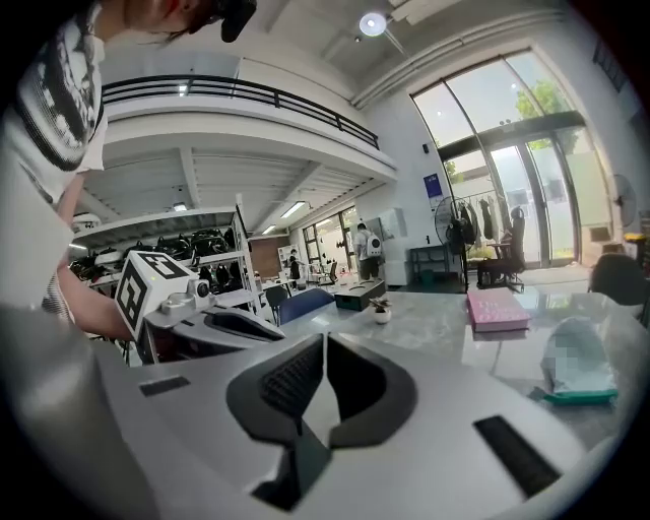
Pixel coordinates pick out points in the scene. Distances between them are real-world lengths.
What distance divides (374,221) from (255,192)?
2.799 metres

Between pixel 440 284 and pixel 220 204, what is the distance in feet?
16.382

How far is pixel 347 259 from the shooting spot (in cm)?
468.3

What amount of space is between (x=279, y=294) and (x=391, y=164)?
3720 millimetres

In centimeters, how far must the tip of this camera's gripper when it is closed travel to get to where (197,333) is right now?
11.0

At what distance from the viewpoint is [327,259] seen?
5066 mm

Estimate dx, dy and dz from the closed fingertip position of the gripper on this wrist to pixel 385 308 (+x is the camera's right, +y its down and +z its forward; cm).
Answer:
(21.0, 11.8, 37.4)

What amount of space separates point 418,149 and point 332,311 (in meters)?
3.729

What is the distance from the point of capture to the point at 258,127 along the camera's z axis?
1.340 m

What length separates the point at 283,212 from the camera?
4.226 meters

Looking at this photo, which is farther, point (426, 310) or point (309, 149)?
point (309, 149)

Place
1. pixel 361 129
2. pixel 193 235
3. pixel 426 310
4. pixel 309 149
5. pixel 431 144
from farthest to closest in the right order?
pixel 361 129
pixel 431 144
pixel 309 149
pixel 193 235
pixel 426 310

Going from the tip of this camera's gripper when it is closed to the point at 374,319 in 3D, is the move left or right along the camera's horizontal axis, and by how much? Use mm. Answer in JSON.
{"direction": "right", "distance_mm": 189}

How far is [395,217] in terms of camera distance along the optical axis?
10.133ft

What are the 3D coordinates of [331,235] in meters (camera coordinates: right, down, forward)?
(0.213, -0.710, 4.865)

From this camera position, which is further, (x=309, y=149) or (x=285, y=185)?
(x=285, y=185)

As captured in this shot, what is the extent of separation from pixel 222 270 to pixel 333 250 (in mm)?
3580

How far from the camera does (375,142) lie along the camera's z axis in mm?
3179

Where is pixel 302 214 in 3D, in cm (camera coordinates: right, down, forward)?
(-74.0, -137.8, 484.2)

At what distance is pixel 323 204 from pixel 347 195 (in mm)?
1016

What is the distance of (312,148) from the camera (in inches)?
70.22

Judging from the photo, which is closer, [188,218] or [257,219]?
[188,218]

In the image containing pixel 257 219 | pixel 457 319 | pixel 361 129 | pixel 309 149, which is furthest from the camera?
pixel 257 219

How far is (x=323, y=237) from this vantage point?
198.13 inches

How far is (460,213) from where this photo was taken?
2288 mm

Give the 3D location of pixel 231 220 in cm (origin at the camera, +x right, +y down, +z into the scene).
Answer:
(-109.2, -42.3, 159.8)

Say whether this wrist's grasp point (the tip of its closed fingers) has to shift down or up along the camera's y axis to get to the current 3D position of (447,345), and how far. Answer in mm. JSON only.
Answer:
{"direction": "down", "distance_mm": 164}
